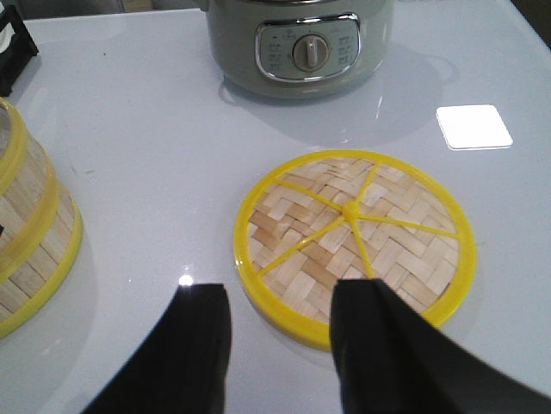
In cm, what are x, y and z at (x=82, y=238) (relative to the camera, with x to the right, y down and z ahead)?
(-19.4, 4.2, 43.5)

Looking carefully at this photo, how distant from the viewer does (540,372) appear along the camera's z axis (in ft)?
1.071

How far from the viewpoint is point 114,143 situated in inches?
20.83

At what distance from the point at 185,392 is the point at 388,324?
43mm

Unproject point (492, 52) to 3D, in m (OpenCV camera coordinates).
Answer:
(0.313, -0.206, 0.608)

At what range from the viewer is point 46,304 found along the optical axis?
38.9 cm

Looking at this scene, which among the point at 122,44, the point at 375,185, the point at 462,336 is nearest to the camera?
the point at 462,336

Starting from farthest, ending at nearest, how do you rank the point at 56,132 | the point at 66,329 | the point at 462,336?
the point at 56,132
the point at 66,329
the point at 462,336

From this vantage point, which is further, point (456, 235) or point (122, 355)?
point (456, 235)

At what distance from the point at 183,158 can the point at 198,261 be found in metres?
0.148

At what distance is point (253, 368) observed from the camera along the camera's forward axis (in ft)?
1.117

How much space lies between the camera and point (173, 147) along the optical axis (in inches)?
20.40

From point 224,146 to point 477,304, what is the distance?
31.7 cm

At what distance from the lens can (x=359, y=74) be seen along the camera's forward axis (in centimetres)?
53.0

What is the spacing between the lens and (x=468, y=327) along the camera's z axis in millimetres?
354

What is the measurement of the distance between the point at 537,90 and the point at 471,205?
0.227 m

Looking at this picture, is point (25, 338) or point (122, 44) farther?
point (122, 44)

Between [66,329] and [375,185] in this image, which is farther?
[375,185]

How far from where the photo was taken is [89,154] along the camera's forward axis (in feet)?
1.697

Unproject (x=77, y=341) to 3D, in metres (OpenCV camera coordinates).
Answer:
(-0.166, 0.122, 0.365)

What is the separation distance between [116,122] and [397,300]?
530 mm

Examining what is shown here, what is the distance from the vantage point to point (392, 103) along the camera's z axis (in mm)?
548

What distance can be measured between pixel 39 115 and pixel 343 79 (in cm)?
40.6
